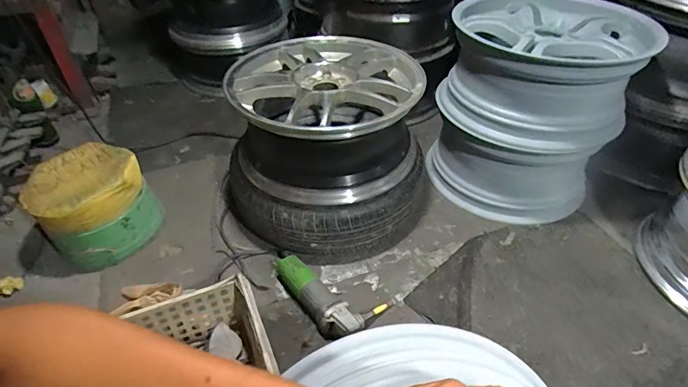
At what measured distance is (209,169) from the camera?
1.290 m

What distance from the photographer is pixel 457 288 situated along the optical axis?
2.999 feet

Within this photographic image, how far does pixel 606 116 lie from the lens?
950 millimetres

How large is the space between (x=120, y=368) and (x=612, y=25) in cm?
118.1

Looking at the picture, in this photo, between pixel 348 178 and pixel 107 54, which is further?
pixel 107 54

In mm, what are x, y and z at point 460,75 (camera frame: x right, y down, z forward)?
(309, -311, 1087)

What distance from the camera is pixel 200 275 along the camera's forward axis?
0.977 meters

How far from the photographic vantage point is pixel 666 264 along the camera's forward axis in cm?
96.3

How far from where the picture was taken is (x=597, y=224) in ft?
3.497

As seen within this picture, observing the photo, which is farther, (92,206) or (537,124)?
(537,124)

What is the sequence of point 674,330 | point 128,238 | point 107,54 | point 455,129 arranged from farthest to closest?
point 107,54, point 455,129, point 128,238, point 674,330

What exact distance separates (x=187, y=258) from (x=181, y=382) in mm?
803

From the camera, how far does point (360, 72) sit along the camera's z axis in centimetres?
100.3

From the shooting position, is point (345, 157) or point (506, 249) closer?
point (345, 157)

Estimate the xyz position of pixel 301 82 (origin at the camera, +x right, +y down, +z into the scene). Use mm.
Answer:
(-105, -278, 1029)

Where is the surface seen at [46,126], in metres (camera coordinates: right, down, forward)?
(-0.964, -0.218, 1.334)

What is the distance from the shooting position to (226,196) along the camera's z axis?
114.4 cm

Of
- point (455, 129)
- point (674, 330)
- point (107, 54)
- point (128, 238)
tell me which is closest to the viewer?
point (674, 330)

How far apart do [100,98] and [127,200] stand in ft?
2.843

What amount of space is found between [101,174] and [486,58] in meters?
0.965

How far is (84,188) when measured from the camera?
3.081 feet

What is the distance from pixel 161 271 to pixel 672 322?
113.0cm

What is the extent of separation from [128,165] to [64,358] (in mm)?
839
